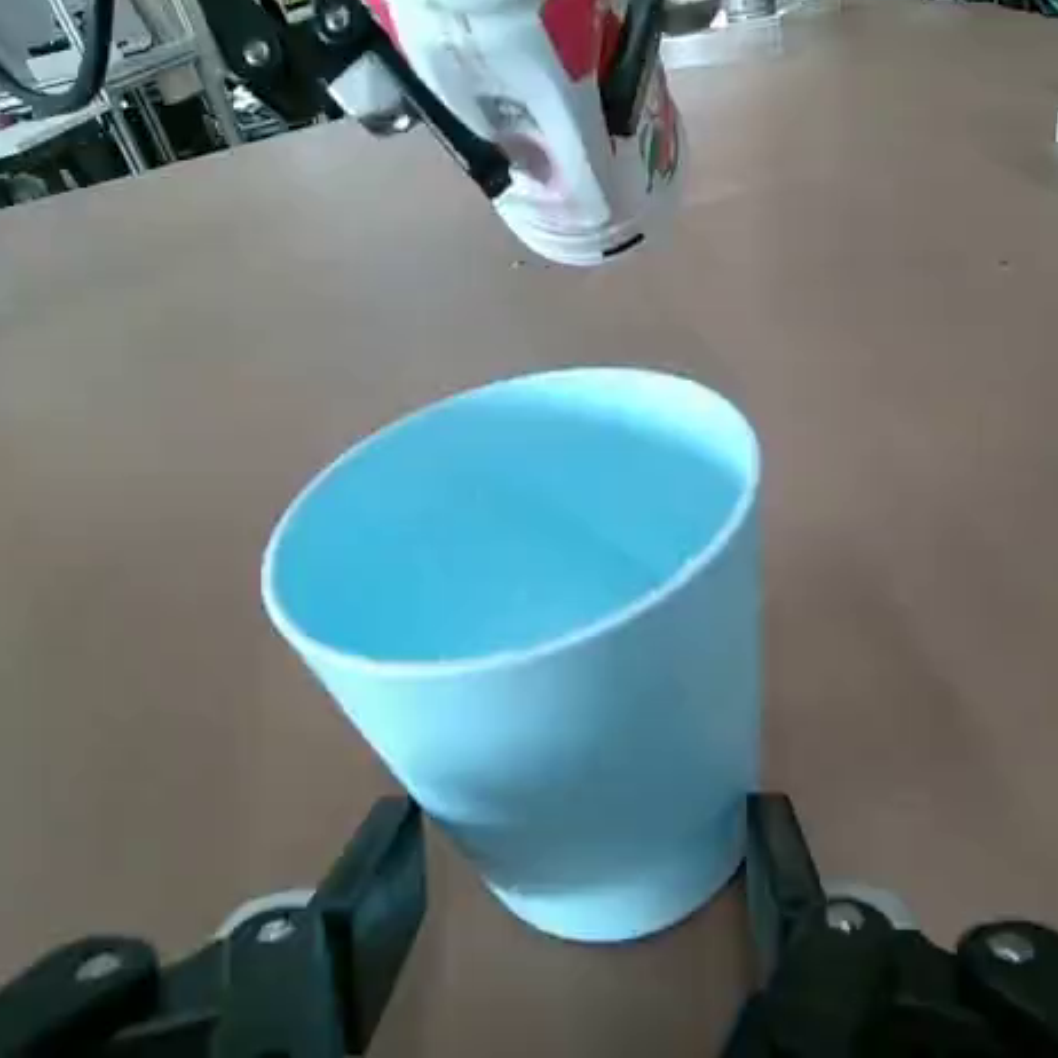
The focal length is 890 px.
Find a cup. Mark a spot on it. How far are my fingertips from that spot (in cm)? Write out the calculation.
Where the fingertips would meet: at (591, 823), depth ≈ 15.6 cm
Cup: at (511, 582), depth ≈ 17.4 cm
Ahead = object depth - fingertip depth = 17.4 - 15.6 = 1.8 cm
Right of the fingertips ≈ -1.7 cm
Down from the fingertips ≈ -4.1 cm
Total distance = sqrt(ahead^2 + right^2 + down^2) = sqrt(1.8^2 + (-1.7)^2 + (-4.1)^2) = 4.8 cm
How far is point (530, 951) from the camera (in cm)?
16.3
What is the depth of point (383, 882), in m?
0.12
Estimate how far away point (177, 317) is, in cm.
54.0
